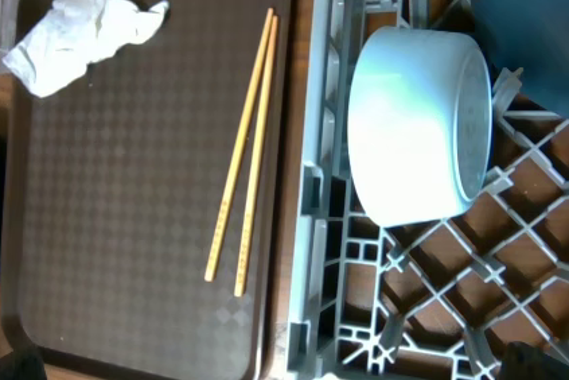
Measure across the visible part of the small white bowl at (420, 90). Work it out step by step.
True span ≈ 10.0 cm
Edge pixels: (414, 221), (424, 30)
Span in the image = √((424 − 414)² + (221 − 30)²) = 191 px
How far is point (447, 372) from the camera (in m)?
0.32
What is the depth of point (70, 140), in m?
0.44
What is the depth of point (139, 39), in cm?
41.3
